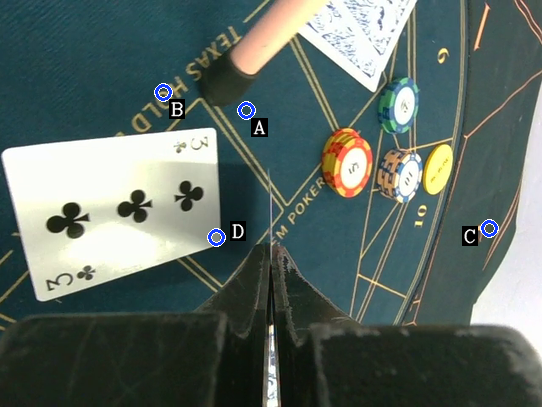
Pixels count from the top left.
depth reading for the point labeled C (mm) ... 515
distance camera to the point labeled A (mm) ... 193
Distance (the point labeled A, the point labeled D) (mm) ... 70
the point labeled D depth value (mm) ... 201
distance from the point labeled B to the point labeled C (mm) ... 509
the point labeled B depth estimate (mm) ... 162
